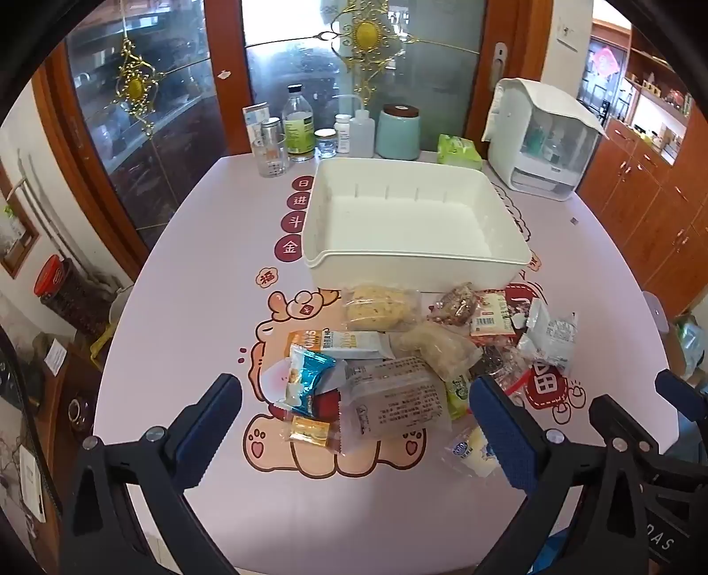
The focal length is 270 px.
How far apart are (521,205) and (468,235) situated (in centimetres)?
23.2

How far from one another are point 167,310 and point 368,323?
1.052 ft

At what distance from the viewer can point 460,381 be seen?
0.296 metres

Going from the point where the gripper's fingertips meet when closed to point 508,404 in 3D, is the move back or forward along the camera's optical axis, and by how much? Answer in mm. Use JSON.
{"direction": "back", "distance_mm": 49}

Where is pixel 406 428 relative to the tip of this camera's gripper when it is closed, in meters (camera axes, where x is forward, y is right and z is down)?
(0.120, 0.055, 0.096)

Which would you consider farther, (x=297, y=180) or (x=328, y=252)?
(x=297, y=180)

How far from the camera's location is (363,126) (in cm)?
54.8

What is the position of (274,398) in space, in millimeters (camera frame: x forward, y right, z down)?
(300, -93, 117)

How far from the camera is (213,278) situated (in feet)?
1.322

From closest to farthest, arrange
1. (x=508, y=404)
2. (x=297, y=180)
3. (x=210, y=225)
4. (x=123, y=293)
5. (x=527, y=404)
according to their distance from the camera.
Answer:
(x=508, y=404) < (x=527, y=404) < (x=210, y=225) < (x=297, y=180) < (x=123, y=293)

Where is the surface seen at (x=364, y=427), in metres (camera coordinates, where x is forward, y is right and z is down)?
(0.245, 0.012, 0.124)

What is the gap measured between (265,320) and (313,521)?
264 mm

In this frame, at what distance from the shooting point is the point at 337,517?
22.2 centimetres

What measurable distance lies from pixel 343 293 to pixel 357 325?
0.055m

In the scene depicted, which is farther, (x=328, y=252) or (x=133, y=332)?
(x=133, y=332)

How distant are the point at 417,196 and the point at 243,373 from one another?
445 mm

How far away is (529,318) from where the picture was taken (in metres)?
0.318

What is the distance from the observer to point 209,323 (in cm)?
35.5

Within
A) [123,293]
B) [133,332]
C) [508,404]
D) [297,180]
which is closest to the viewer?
[508,404]

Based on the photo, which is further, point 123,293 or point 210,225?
point 123,293

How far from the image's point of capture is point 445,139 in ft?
1.929

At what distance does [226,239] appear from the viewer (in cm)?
45.3

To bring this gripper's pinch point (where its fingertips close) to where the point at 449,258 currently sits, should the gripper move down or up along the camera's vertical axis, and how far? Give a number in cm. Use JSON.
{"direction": "up", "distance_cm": 8.6}

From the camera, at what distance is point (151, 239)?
990 millimetres

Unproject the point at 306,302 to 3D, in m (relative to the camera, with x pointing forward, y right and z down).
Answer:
(0.377, -0.064, 0.004)

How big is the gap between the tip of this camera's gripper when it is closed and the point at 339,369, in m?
0.173

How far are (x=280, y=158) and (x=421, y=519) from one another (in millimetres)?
734
